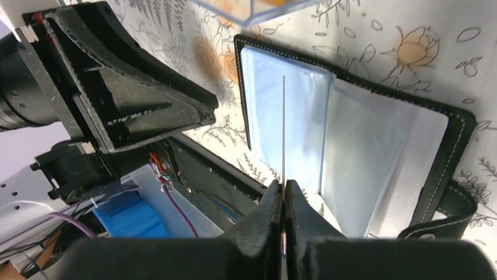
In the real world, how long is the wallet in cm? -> 16.4 centimetres.
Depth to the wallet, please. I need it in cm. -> 15.9 centimetres.
